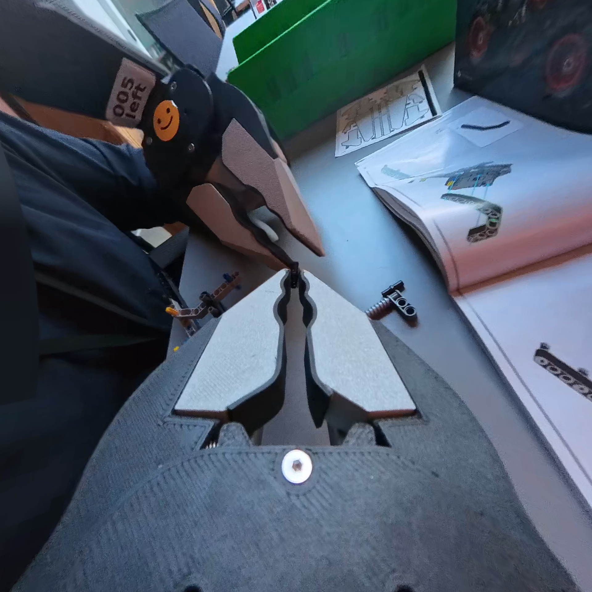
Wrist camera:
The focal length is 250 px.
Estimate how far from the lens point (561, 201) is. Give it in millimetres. I'd estimate 130 mm.
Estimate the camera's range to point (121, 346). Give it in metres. 0.273 m.
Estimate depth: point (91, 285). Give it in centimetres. Maybe 26.0 cm.
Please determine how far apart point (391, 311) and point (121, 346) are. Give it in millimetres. Somewhere around 281 mm.
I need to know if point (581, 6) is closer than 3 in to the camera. No.
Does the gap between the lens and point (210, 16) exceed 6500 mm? No.
